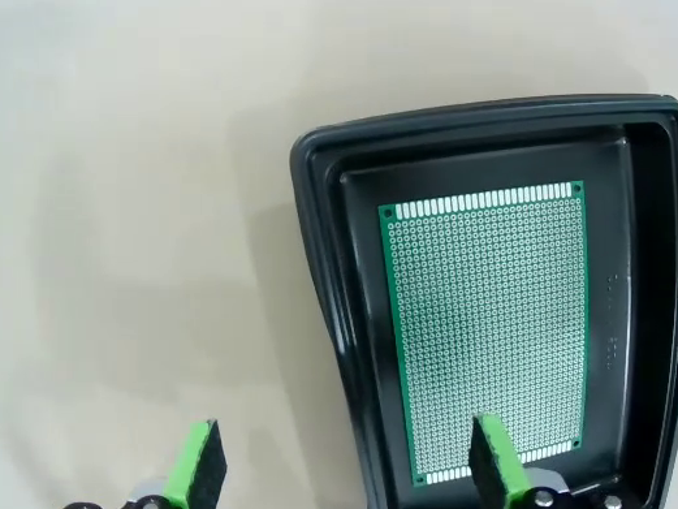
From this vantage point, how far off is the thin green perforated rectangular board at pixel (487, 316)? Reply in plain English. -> Estimated at 17.0 cm.
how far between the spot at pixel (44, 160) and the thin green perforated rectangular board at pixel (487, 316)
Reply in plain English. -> Around 18.2 cm, point to point.
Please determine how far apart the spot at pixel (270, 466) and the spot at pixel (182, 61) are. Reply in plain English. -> Around 16.2 cm.
